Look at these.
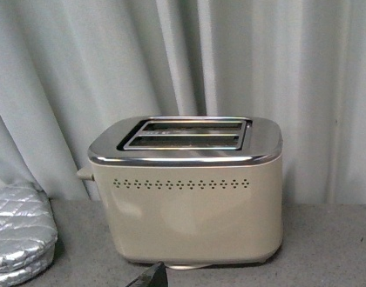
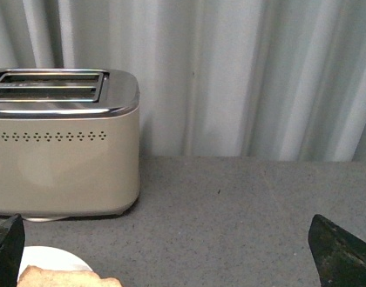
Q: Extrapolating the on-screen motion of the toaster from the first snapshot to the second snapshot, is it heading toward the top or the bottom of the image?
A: the top
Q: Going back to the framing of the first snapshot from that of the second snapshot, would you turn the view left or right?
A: left
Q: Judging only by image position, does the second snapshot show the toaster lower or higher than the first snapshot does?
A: higher
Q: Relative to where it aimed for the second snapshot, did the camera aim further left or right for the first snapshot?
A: left
